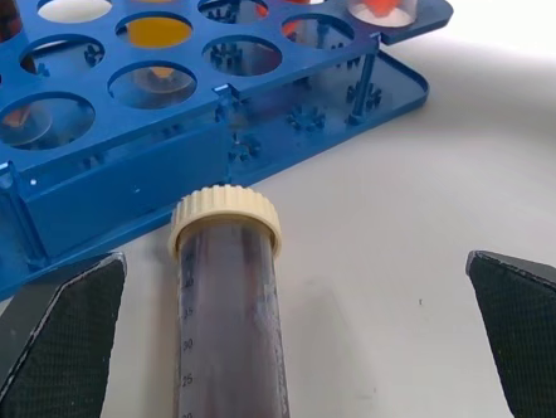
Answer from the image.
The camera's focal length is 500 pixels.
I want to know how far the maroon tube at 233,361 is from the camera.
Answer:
Estimated at 116 mm.
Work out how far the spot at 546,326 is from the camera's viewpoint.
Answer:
Depth: 78 mm.
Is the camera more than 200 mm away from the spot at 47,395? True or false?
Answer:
false
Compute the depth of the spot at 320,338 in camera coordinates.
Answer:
I'd estimate 150 mm.
